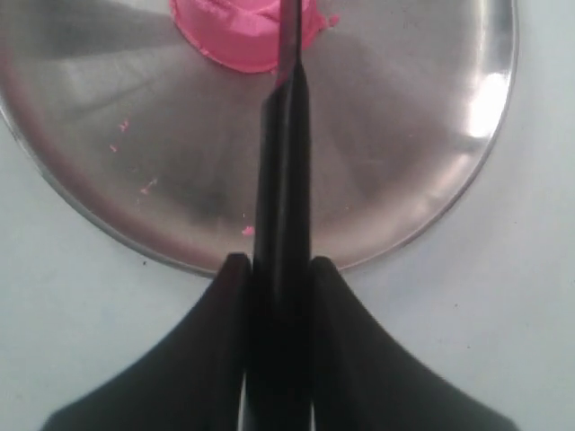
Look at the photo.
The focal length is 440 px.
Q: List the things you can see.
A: A round metal dish, a bright pink lump, some small pink crumbs, a long dark tool and dark gripper fingers.
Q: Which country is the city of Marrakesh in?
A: Marrakesh is in Morocco.
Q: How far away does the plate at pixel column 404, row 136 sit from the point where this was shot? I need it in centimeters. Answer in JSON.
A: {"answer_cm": 23.9}
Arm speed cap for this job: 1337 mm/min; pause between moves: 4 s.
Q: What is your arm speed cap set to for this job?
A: The arm speed cap is 1337 mm/min.
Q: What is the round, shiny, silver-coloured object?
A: It's a metal dish or plate.
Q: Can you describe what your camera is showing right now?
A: I see a round, shiny metal dish on a pale surface with a bright pink lump in it, and a long dark tool reaching over it from dark gripper fingers.
